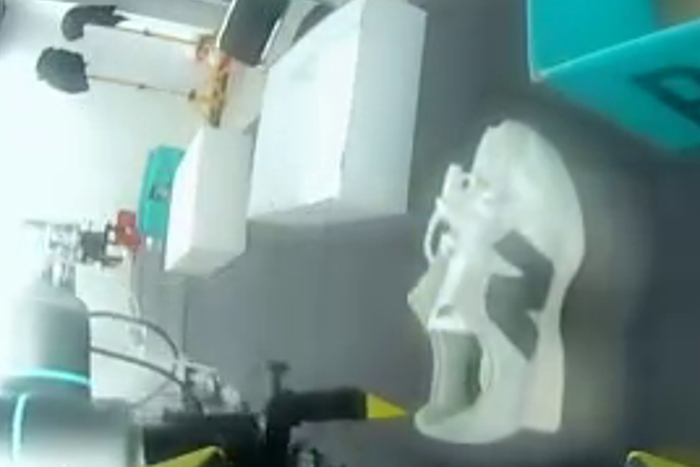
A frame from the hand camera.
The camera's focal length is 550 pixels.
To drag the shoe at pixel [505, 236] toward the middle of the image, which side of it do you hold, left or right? left
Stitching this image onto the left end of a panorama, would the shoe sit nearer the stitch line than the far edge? yes
